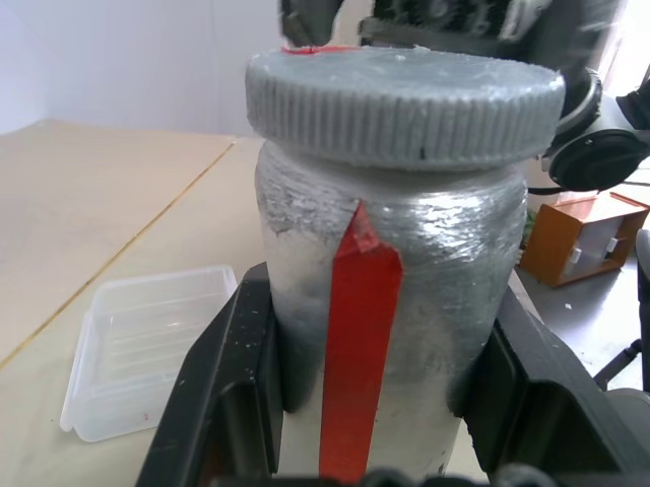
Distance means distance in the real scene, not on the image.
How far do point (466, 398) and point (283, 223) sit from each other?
48mm

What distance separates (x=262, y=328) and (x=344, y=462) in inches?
1.20

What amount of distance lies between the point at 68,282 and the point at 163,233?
100mm

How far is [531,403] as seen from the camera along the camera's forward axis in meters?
0.061

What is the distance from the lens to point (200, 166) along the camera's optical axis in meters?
0.573

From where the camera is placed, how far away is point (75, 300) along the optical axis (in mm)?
313

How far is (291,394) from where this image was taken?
0.076 metres

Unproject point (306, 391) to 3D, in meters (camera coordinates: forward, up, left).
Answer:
(0.073, -0.027, 0.003)

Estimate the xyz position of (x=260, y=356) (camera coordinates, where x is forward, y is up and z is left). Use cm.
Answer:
(6.3, -1.7, 1.0)

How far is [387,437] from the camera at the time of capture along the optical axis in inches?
2.84

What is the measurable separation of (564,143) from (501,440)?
29.4 cm

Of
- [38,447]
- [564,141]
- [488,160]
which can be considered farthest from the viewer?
[564,141]

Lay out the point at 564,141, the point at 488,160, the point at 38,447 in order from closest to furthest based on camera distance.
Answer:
1. the point at 488,160
2. the point at 38,447
3. the point at 564,141

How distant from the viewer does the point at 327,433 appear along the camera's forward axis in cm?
7.0

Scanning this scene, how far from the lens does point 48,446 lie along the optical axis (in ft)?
0.690

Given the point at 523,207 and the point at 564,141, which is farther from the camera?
the point at 564,141

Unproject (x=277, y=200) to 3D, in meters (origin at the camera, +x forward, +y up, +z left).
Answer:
(0.060, 0.007, 0.007)

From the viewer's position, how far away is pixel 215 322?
2.74 inches

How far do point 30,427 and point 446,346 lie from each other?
0.841ft

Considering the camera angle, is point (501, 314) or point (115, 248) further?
point (115, 248)

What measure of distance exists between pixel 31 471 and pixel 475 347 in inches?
9.43

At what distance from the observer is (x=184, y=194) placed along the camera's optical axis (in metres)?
0.489

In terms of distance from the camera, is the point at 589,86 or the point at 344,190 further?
the point at 589,86
